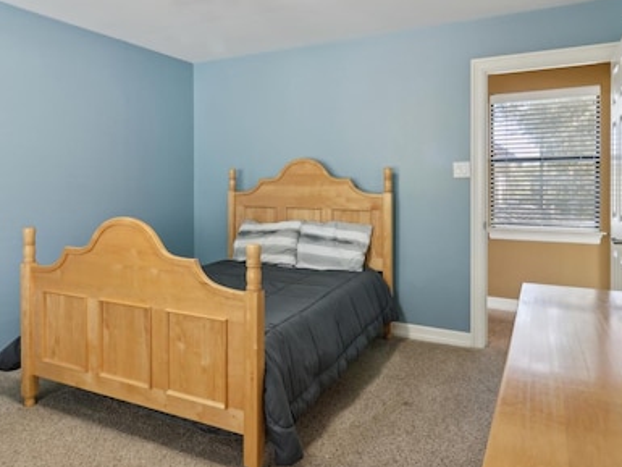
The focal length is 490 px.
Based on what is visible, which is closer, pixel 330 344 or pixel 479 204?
pixel 330 344

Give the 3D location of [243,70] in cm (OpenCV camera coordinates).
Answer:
(-61, -146, 420)

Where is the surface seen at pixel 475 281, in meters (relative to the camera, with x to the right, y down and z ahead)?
(1.15, 0.33, 3.54)

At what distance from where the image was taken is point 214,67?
4326 millimetres

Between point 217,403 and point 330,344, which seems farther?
point 330,344

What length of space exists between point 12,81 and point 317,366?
255cm

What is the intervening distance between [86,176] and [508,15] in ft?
10.4

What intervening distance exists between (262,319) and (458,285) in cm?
206

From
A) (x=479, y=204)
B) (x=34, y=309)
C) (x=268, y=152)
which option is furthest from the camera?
(x=268, y=152)

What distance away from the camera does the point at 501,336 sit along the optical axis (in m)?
3.87

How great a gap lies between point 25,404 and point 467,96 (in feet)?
10.9

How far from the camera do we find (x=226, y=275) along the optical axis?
3.30 metres

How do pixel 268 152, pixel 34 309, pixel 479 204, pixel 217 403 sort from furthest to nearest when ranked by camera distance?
1. pixel 268 152
2. pixel 479 204
3. pixel 34 309
4. pixel 217 403

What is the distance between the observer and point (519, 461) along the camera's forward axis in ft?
3.13

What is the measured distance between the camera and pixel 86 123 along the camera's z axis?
342 centimetres

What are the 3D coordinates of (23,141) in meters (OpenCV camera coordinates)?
(-1.87, -0.60, 3.02)

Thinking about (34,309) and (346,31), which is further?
(346,31)

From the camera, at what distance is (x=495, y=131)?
449cm

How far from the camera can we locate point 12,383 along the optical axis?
9.34 feet

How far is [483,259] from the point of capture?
138 inches

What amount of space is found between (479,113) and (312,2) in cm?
138

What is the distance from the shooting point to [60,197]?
3.30 meters

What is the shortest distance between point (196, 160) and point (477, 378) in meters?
2.96
